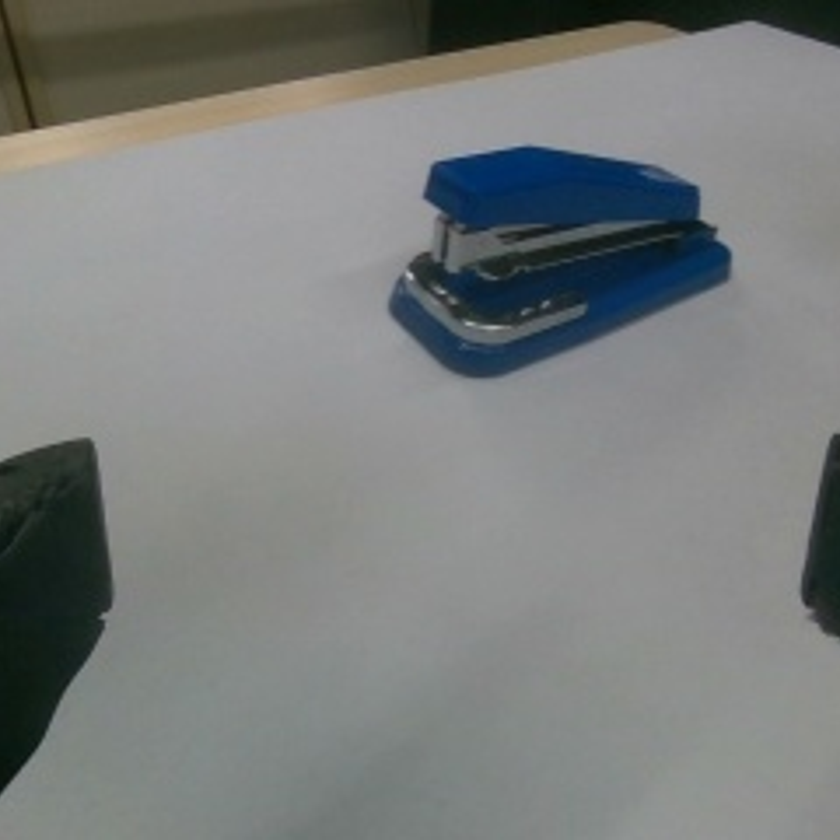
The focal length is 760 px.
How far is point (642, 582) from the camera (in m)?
0.19
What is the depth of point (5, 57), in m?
1.27
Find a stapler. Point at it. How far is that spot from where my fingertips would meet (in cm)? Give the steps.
Where the fingertips would meet: at (443, 470), depth: about 11.4 cm
Stapler: at (575, 243), depth: about 26.5 cm
Forward = object depth - fingertip depth = 26.5 - 11.4 = 15.1 cm
Right of the fingertips: about 5.9 cm
Down from the fingertips: about -6.9 cm
Total distance = sqrt(forward^2 + right^2 + down^2) = sqrt(15.1^2 + 5.9^2 + (-6.9)^2) = 17.6 cm
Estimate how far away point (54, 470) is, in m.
0.08
